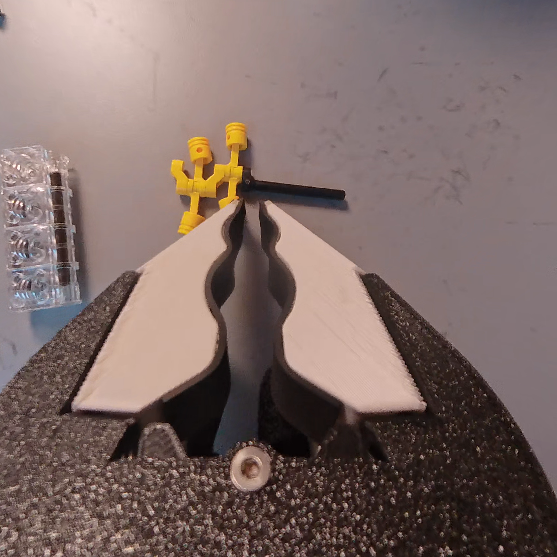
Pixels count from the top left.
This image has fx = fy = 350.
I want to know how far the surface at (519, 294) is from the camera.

Around 176 mm

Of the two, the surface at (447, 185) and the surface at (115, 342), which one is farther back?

The surface at (447, 185)

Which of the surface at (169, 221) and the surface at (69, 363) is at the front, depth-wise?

The surface at (69, 363)

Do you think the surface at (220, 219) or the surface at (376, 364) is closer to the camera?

The surface at (376, 364)

